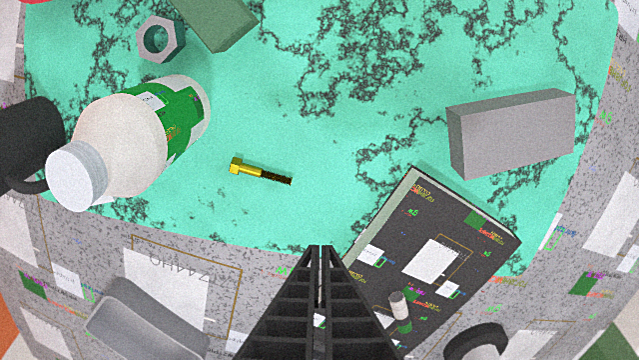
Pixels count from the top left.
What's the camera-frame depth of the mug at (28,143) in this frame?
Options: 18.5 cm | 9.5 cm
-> 18.5 cm
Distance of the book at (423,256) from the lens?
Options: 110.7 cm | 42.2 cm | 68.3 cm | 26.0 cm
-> 26.0 cm
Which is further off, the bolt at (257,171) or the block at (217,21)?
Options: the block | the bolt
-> the bolt
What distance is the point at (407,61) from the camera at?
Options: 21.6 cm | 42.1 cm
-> 21.6 cm
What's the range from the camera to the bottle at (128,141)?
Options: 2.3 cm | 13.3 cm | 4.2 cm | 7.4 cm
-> 13.3 cm
